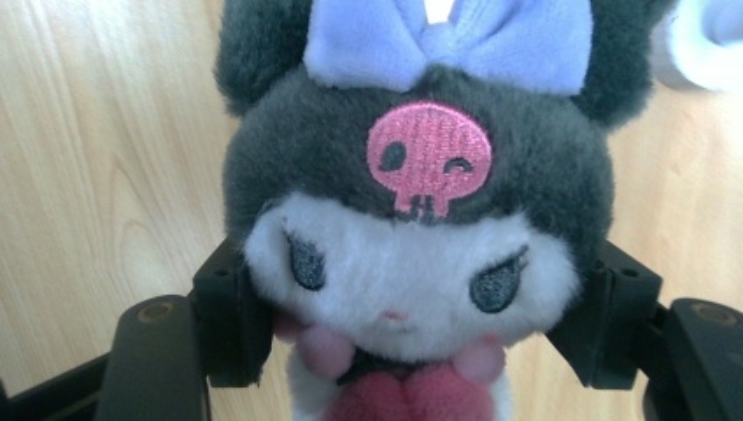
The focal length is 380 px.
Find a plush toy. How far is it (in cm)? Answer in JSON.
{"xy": [412, 176], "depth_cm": 5.8}
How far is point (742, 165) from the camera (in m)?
0.206
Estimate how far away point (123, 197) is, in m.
0.186
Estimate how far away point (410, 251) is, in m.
0.063
